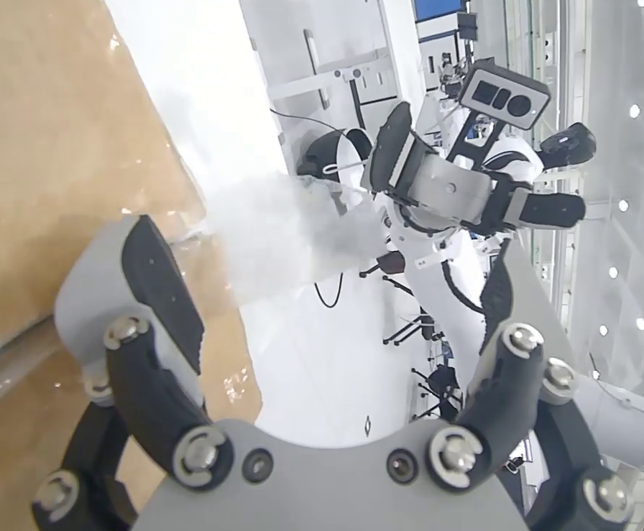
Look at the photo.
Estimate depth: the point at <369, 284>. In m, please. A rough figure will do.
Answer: Approximately 2.95 m.
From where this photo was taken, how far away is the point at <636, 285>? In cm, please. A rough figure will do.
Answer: That's 562 cm.
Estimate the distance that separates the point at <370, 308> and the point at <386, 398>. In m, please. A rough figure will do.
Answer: Around 0.95 m.
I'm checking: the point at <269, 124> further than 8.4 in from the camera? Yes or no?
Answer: yes
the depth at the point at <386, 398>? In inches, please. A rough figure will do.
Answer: 131 in.
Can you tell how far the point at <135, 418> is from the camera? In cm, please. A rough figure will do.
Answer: That's 7 cm.
